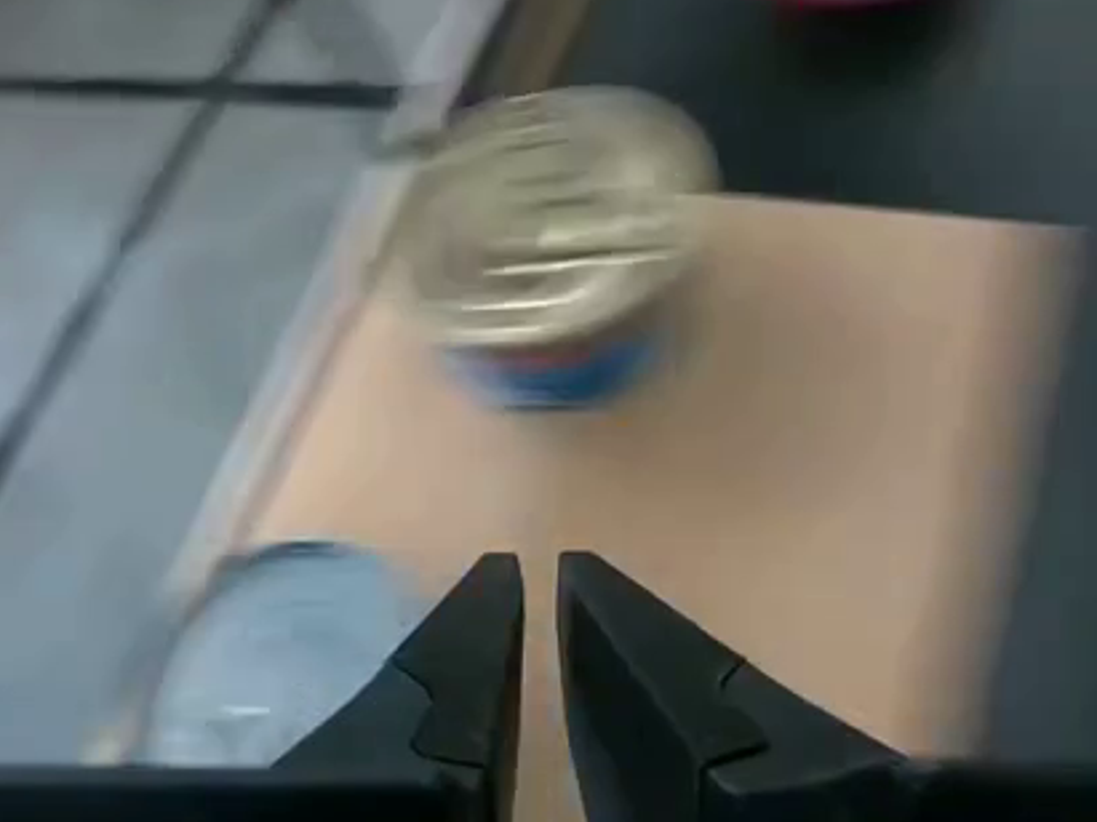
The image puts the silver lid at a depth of 8.9 in.
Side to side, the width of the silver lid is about 3.0 in.
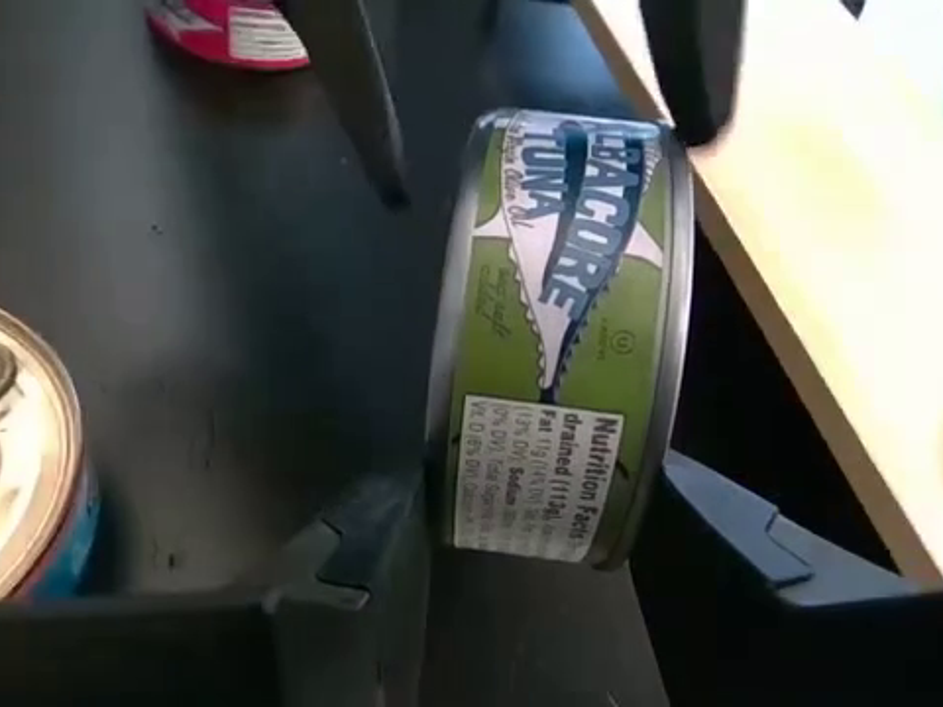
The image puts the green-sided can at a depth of 3.5 in.
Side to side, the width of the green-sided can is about 1.3 in.
